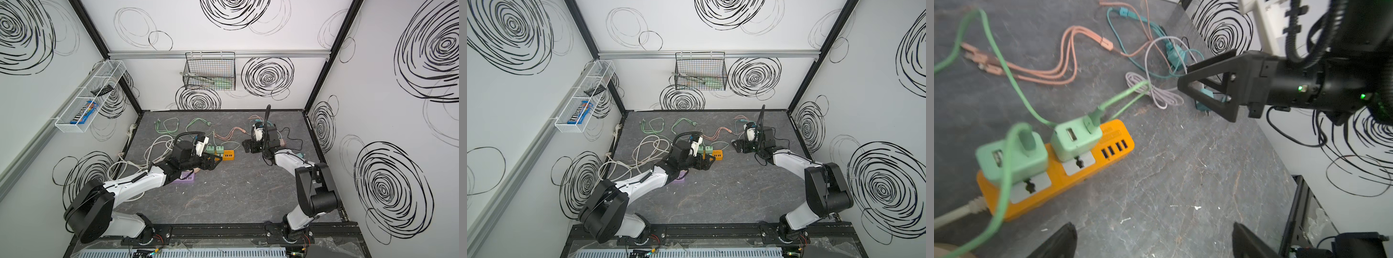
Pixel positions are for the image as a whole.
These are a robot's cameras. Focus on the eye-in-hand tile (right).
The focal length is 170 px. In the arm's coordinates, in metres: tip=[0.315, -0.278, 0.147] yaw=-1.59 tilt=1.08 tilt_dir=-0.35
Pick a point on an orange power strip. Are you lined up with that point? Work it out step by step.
Orange power strip: at (1113, 136)
Going straight down, the gripper lands at: (1090, 235)
Offset right in the image ≈ 0.004 m
Offset up in the image ≈ 0.111 m
Image right, in the arm's axes = (cos(yaw), sin(yaw)) = (cos(-1.59), sin(-1.59)) = (-0.019, -1.000)
Image up, in the arm's axes = (-sin(yaw), cos(yaw)) = (1.000, -0.019)
Move = offset right × image right + offset up × image up = 0.004 × (-0.019, -1.000) + 0.111 × (1.000, -0.019) = (0.111, -0.006) m
New position = tip + move = (0.315, -0.278) + (0.111, -0.006) = (0.426, -0.284) m
Distance to move = √(0.111² + (-0.006)²) = 0.111 m
Lined up (within 0.02 m)? 0.111 ≥ 0.02, so no
